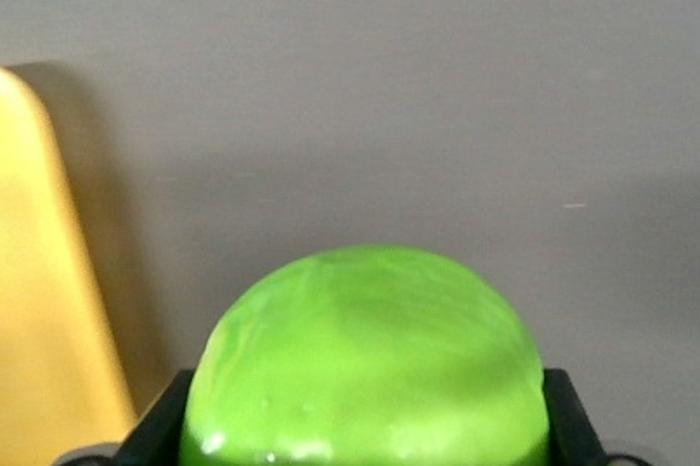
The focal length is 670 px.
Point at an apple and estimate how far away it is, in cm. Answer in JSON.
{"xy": [364, 416], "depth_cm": 12.0}
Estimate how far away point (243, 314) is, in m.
0.144
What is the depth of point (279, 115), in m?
0.331
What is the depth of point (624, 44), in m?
0.306
